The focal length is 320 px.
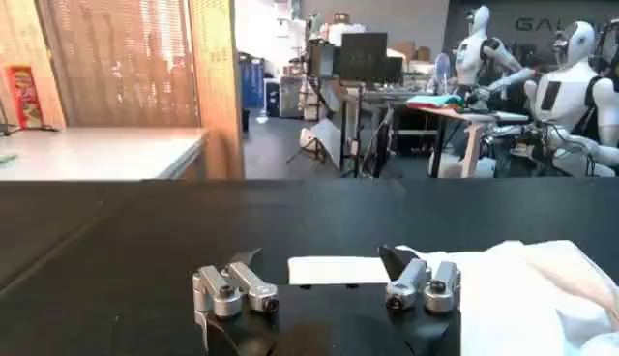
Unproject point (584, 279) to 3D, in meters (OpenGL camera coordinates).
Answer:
(0.259, -0.091, -0.299)

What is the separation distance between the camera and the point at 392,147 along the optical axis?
4232 mm

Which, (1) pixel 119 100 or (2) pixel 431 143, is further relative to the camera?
(2) pixel 431 143

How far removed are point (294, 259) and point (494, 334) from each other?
0.209m

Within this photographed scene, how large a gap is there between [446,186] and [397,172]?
2.809 m

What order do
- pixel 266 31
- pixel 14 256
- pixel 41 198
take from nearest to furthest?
pixel 14 256 < pixel 41 198 < pixel 266 31

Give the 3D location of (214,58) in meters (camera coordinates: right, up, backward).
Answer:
(-0.332, 0.427, -1.100)

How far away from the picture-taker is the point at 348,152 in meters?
3.642

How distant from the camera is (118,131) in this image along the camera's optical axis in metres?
1.136

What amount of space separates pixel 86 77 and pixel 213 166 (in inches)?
24.36

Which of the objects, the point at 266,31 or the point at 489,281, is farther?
the point at 266,31

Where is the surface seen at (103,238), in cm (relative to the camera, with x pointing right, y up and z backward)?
(-27.6, -7.6, -42.4)

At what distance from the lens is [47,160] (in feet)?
2.492

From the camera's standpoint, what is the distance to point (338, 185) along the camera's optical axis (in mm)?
640

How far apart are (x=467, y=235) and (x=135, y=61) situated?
4.465 ft

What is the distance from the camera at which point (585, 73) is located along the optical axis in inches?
68.97

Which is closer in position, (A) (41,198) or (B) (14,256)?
(B) (14,256)

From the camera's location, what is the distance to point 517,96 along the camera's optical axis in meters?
2.660

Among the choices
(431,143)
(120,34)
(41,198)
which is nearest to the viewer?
(41,198)

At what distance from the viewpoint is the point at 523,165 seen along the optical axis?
3.062m

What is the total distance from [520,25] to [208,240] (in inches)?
359.56

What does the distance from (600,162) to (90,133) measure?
2.313m

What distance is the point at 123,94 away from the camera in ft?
4.253
